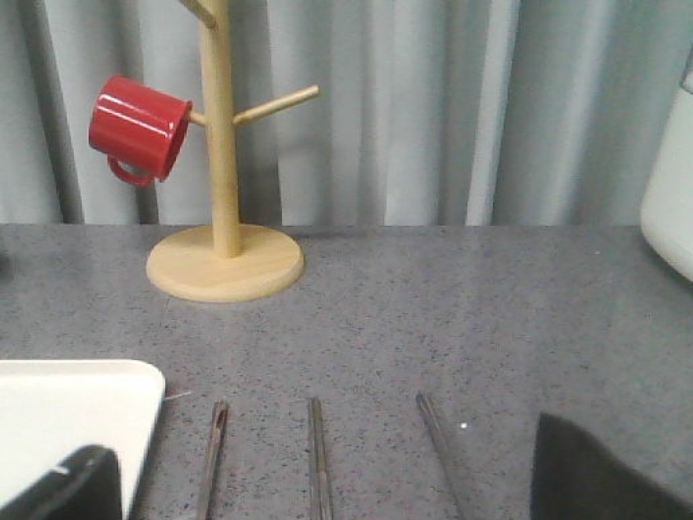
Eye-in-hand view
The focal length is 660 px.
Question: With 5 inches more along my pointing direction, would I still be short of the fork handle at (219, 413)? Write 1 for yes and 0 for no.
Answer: 1

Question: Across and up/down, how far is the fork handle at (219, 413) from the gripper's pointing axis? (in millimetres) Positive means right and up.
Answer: (-72, -153)

